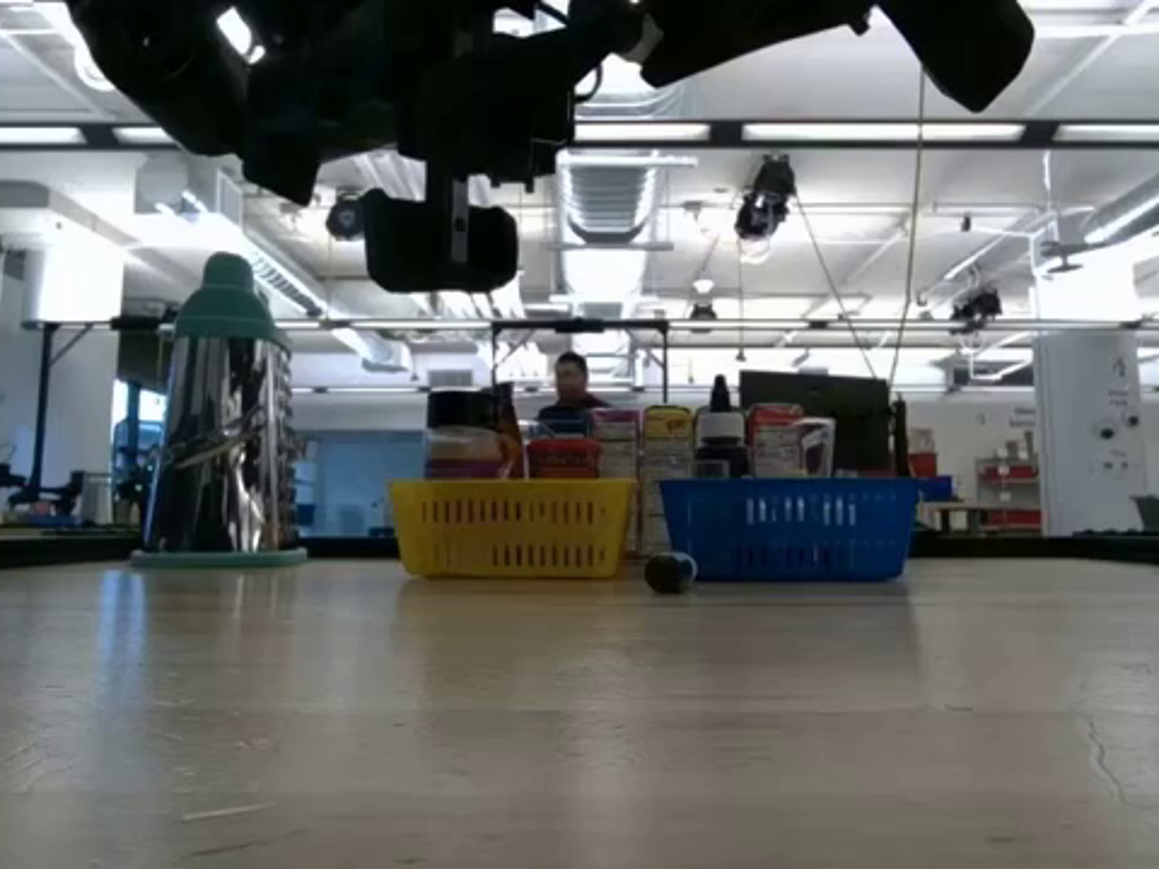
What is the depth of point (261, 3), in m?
0.373
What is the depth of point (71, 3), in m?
0.367
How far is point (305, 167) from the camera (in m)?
0.401
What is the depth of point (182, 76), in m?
0.360
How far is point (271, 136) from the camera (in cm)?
38.0
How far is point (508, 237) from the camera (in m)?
0.341
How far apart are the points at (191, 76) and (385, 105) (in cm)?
11.2
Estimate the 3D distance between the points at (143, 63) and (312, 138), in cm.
7.6
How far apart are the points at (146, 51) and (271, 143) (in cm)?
6.1
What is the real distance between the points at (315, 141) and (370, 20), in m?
0.078
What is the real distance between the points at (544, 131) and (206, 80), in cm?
15.7
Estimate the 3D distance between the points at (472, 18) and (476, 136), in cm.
6.0
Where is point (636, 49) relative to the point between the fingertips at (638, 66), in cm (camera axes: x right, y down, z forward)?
-0.1, -0.7, 0.2
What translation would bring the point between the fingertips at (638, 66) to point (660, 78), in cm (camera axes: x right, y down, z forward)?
0.8, 0.8, -0.7
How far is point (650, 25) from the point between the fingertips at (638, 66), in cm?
1.5
